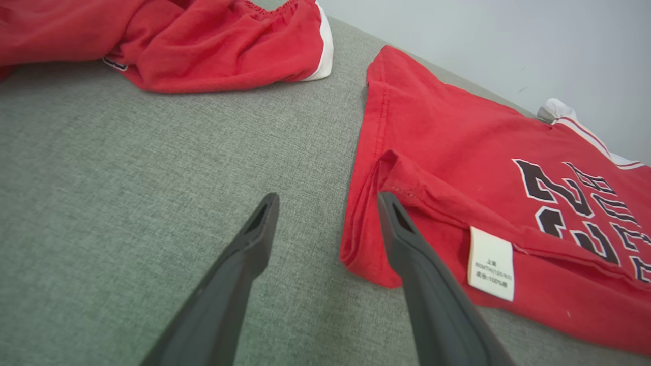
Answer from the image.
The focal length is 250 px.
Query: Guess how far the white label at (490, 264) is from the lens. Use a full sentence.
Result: In this image, the depth of the white label at (490, 264) is roughly 11.8 centimeters.
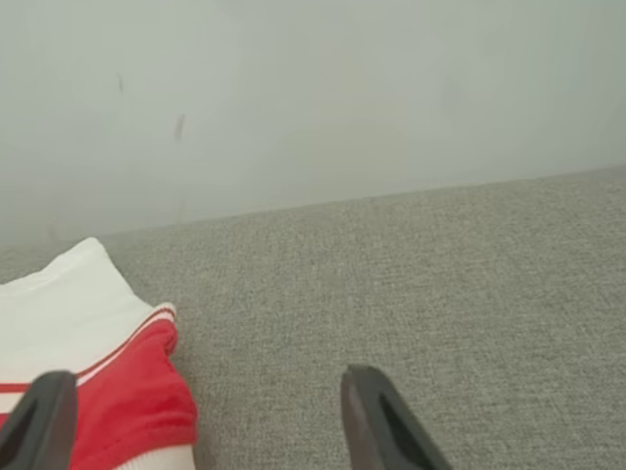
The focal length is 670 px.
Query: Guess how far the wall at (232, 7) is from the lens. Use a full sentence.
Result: In this image, the depth of the wall at (232, 7) is roughly 40.3 centimeters.
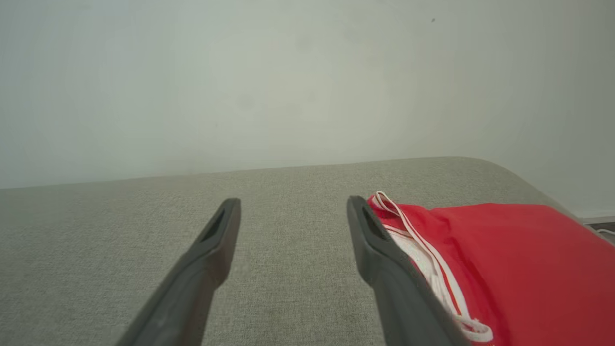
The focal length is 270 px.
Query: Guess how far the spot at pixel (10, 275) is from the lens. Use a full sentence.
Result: In this image, the depth of the spot at pixel (10, 275) is roughly 22.1 centimeters.
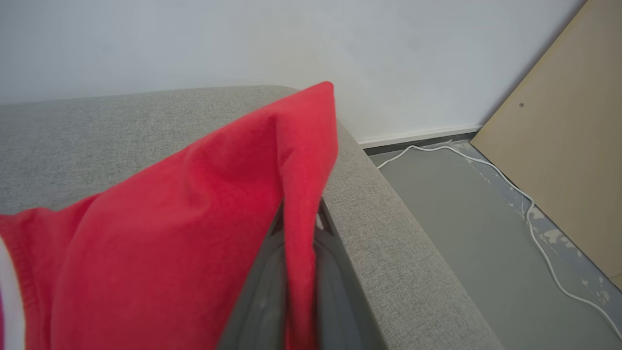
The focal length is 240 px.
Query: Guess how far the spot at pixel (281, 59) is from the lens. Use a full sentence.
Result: In this image, the depth of the spot at pixel (281, 59) is roughly 41.4 centimeters.
